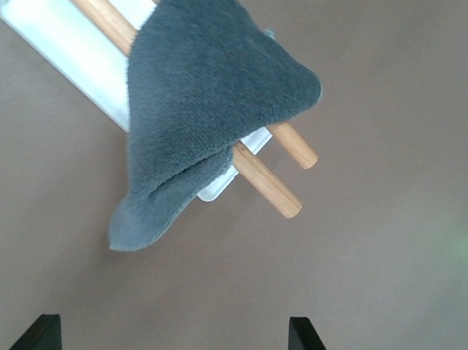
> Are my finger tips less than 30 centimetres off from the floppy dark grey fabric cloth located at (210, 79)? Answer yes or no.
Yes.
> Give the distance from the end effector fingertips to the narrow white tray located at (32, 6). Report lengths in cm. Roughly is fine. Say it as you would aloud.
Twenty-seven centimetres.
